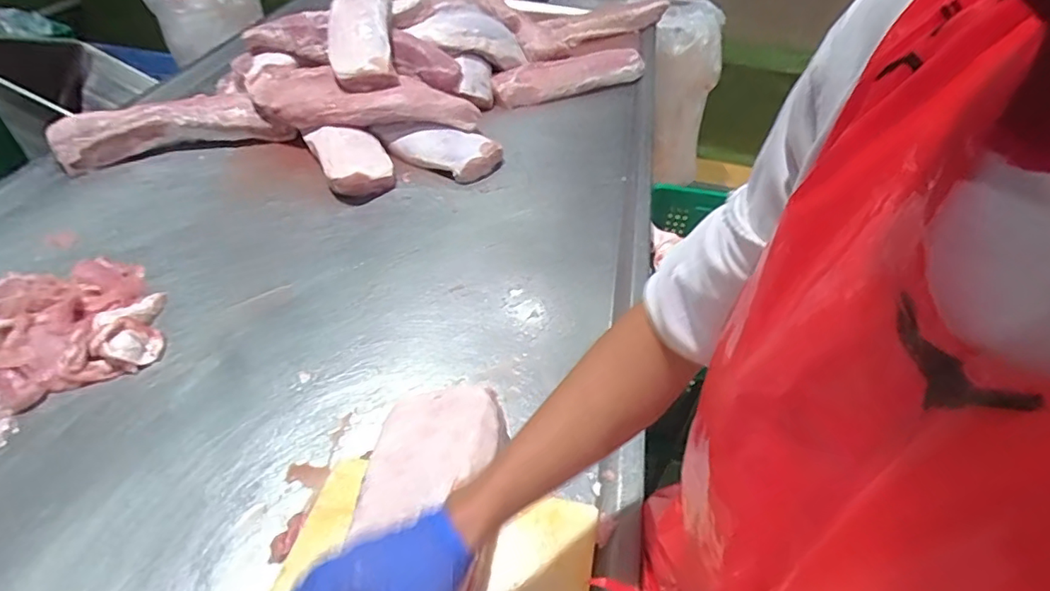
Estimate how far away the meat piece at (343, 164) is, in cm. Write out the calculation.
Edges: (326, 126), (366, 200)
Real size: about 16.9 cm
Apparent size = sqrt((366 - 326)^2 + (200 - 126)^2) = 84 px
Focal length: about 560 px
Depth = focal length * real size / apparent size = 560 * 16.9 / 84 = 112.7 cm
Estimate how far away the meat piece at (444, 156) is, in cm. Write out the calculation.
Edges: (400, 136), (493, 172)
Real size: about 20.7 cm
Apparent size = sqrt((493 - 400)^2 + (172 - 136)^2) = 100 px
Depth = focal length * real size / apparent size = 560 * 20.7 / 100 = 115.9 cm
